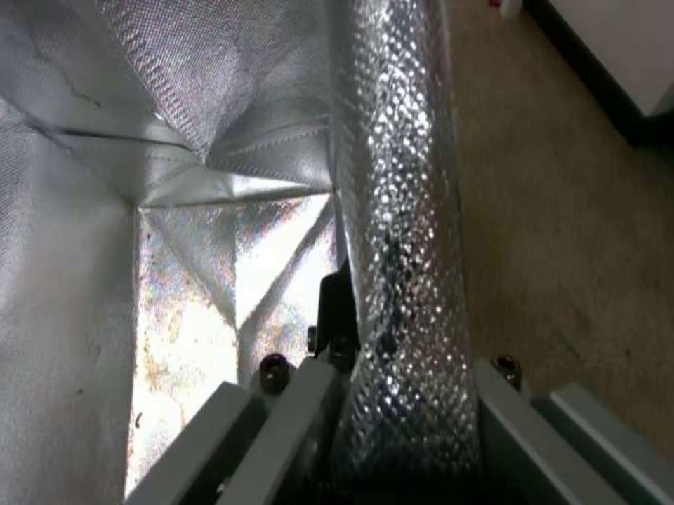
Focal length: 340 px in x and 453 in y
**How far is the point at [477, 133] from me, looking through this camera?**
74.7 centimetres

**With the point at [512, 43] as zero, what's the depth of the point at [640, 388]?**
-36.8 centimetres

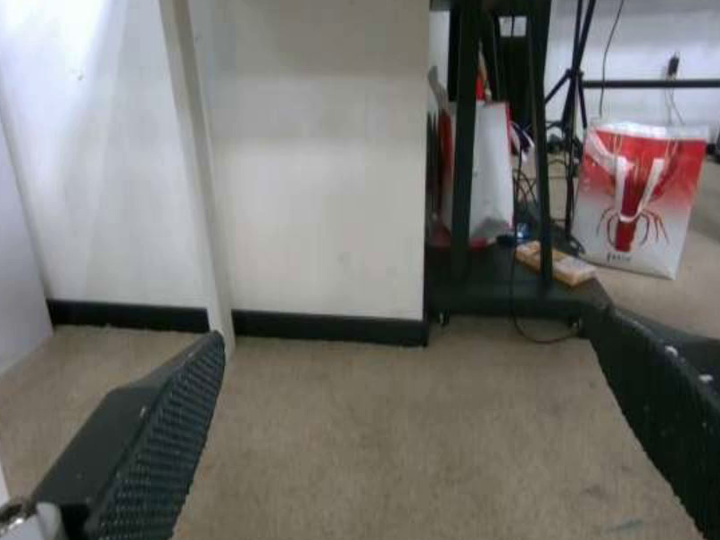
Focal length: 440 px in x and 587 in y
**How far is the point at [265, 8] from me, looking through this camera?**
80.1 centimetres

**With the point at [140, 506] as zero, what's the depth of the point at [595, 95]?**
245.4 centimetres

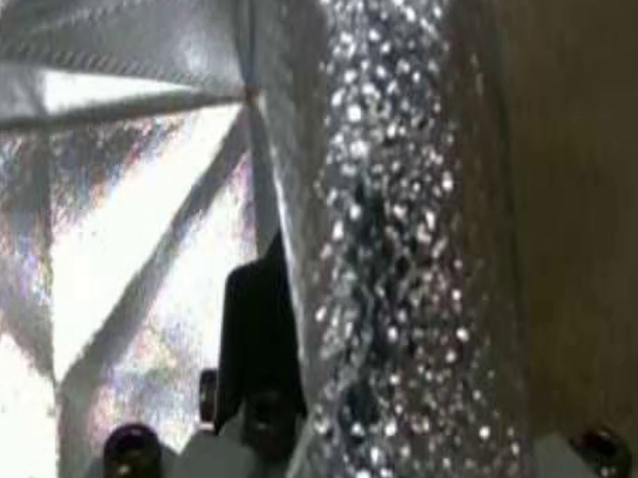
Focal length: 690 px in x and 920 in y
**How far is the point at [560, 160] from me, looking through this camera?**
80.5 centimetres

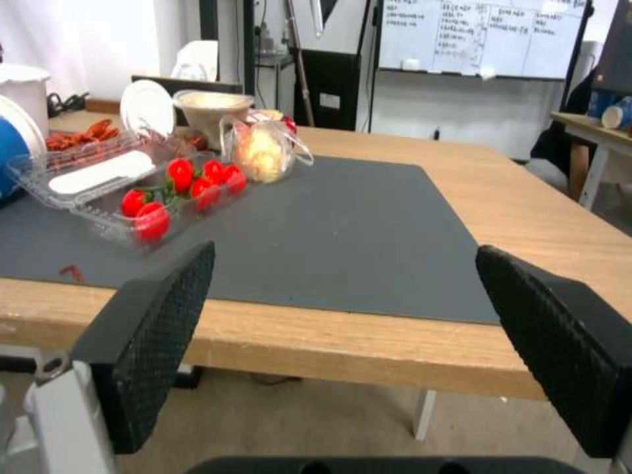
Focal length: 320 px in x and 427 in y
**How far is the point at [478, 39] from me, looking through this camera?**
232.8 centimetres

